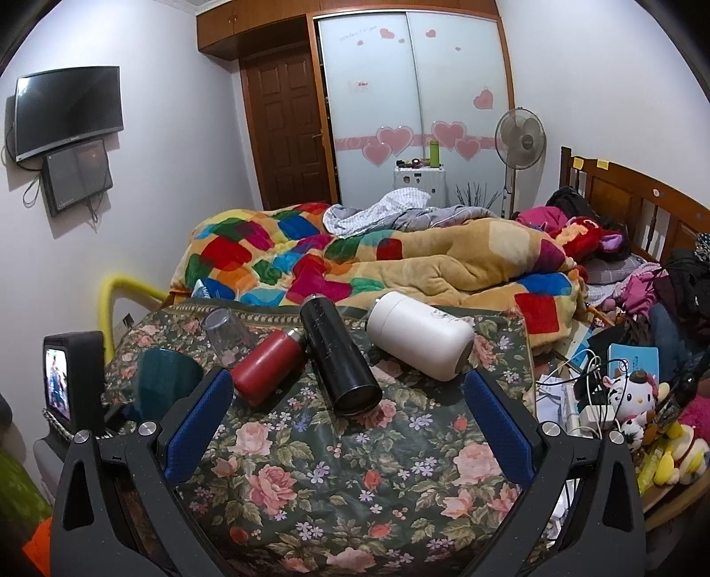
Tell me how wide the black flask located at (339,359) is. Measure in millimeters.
That'd be about 58 millimeters.
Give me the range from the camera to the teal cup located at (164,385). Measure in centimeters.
Maybe 17.8 centimeters.
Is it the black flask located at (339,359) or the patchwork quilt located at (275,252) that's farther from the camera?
The patchwork quilt is more distant.
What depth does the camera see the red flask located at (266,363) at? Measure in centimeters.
Around 34.0 centimeters.
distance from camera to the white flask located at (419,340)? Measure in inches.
The camera is 12.6 inches from the white flask located at (419,340).
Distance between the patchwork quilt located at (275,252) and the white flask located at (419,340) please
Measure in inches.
My estimate is 29.4 inches.
